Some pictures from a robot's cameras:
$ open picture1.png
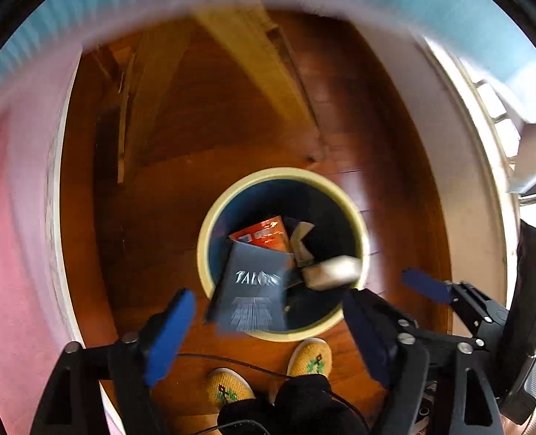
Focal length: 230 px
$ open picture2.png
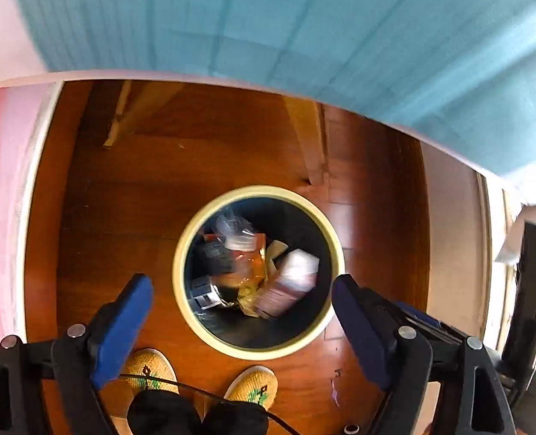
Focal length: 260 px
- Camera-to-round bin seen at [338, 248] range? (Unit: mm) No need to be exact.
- 369 mm
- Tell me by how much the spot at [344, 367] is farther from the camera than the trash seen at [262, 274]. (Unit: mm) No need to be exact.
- 149 mm
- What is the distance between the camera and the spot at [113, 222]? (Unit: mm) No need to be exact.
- 488 mm
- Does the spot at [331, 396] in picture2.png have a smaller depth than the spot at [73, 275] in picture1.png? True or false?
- false
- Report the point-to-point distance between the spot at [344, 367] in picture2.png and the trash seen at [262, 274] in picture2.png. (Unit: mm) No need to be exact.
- 413 mm
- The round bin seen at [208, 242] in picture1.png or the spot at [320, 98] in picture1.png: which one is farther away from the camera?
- the spot at [320, 98] in picture1.png
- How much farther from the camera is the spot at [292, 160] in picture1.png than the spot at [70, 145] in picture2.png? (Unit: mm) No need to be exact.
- 230 mm
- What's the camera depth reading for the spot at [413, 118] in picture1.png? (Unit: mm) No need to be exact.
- 566 mm
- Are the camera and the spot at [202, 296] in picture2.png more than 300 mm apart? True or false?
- true
